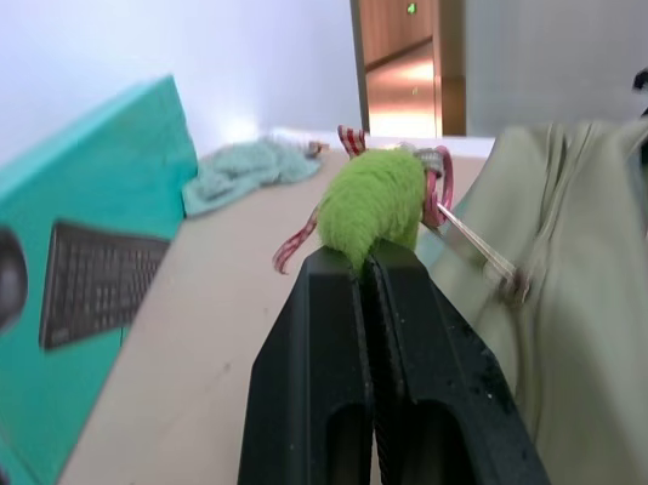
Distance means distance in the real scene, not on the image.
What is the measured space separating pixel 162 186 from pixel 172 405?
287 millimetres

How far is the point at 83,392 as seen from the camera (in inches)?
12.61

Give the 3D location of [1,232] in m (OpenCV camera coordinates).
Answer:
(-0.186, -0.006, 0.266)

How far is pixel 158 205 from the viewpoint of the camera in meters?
0.519

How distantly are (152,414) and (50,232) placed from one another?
142mm

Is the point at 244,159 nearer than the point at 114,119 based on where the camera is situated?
No

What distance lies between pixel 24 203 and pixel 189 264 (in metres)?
0.213

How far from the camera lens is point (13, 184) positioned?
0.942ft

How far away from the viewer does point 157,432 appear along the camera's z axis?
0.308 meters

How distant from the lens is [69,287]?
323 mm

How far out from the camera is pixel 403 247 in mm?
86

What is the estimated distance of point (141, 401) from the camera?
333 millimetres

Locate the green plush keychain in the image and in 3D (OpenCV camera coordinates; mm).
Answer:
(378,199), at (10, -8, 92)

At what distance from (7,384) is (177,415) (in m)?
0.107

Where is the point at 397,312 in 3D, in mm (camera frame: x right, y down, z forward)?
(10, 10, 68)

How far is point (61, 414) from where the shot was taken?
292 mm

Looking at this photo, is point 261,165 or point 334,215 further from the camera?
point 261,165

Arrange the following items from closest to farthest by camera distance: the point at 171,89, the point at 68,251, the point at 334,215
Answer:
the point at 334,215, the point at 68,251, the point at 171,89
